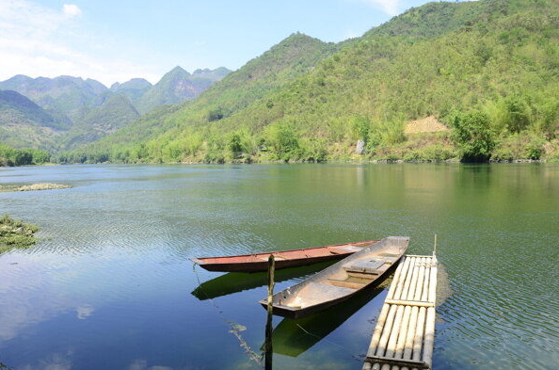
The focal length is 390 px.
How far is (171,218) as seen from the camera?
3100cm

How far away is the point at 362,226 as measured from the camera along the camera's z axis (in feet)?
86.3

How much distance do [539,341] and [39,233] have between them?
2763 cm

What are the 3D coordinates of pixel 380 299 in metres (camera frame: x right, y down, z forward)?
(3.61, 4.10, 14.01)

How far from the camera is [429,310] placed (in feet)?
36.8

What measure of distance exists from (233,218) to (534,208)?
919 inches

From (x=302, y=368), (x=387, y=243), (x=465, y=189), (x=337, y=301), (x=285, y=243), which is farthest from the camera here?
(x=465, y=189)

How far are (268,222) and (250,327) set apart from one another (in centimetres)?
1629

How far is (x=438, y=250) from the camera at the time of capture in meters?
20.0

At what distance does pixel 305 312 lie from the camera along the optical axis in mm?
10687

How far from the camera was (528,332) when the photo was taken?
1102cm

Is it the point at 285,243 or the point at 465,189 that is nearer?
the point at 285,243

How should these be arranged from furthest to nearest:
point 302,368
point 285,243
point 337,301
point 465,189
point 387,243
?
point 465,189, point 285,243, point 387,243, point 337,301, point 302,368

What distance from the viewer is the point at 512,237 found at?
72.2ft

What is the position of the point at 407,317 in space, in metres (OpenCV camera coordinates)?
(3.54, 3.65, 10.82)

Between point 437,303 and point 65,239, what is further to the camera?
point 65,239

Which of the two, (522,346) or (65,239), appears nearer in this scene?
(522,346)

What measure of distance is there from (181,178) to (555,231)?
64.4m

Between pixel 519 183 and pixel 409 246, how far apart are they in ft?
116

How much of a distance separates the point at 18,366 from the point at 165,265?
8.81 metres

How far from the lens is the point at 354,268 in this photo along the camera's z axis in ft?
49.3

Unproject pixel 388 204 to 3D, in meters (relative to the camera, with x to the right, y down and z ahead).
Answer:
(9.67, 1.76, 34.97)

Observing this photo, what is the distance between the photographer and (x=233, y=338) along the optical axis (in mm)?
11421
